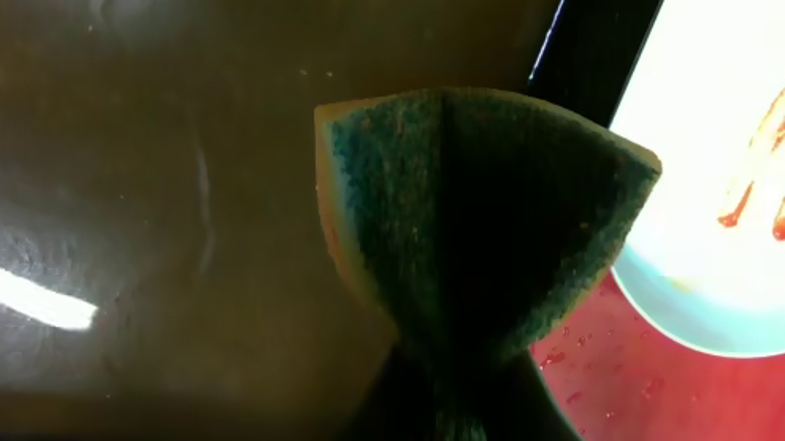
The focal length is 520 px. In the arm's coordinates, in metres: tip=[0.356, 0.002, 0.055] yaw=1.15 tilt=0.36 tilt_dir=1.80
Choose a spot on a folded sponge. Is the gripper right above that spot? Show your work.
Folded sponge: at (478, 219)
Going straight down, the gripper lands at: (397, 219)
Offset right in the image ≈ -0.001 m
Offset up in the image ≈ 0.028 m
Image right, in the arm's axes = (cos(yaw), sin(yaw)) = (cos(1.15), sin(1.15)) = (0.408, 0.913)
Image up, in the arm's axes = (-sin(yaw), cos(yaw)) = (-0.913, 0.408)
Move = offset right × image right + offset up × image up = -0.001 × (0.408, 0.913) + 0.028 × (-0.913, 0.408) = (-0.026, 0.011) m
Goal = tip + move = (0.356, 0.002) + (-0.026, 0.011) = (0.330, 0.013) m
Length of the move = √((-0.026)² + 0.011²) = 0.028 m
Lined up (within 0.02 m)? 0.028 ≥ 0.02, so no
